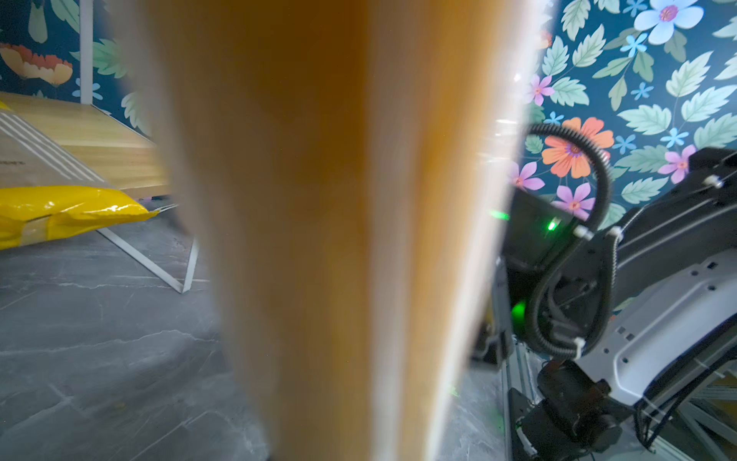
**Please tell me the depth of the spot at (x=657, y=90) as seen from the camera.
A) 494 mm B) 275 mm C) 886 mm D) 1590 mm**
A) 494 mm

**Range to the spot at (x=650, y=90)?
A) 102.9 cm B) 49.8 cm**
B) 49.8 cm

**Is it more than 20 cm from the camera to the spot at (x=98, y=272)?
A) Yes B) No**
A) Yes

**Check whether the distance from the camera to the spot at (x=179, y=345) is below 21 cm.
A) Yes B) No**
B) No

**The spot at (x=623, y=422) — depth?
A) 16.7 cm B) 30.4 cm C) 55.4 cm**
B) 30.4 cm

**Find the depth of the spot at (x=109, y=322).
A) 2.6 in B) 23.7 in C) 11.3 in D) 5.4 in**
C) 11.3 in

